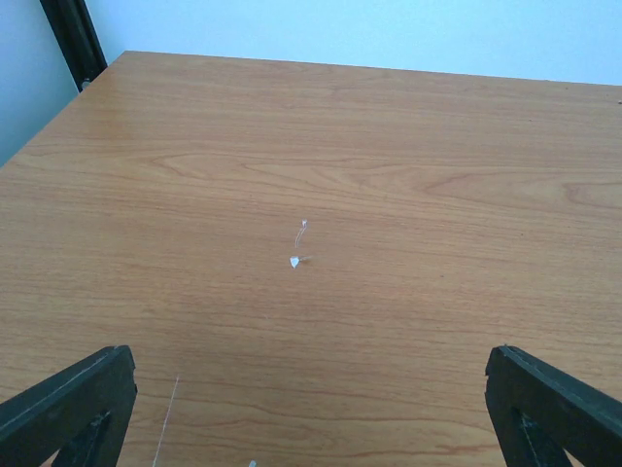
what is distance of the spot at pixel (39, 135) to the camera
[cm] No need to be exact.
31 cm
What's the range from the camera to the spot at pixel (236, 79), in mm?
388 mm
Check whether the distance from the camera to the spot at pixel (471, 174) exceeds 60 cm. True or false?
false
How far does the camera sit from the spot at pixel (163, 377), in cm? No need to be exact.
17 cm
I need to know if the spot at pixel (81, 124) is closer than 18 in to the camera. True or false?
true
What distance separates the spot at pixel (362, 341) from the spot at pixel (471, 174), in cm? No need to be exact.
17 cm
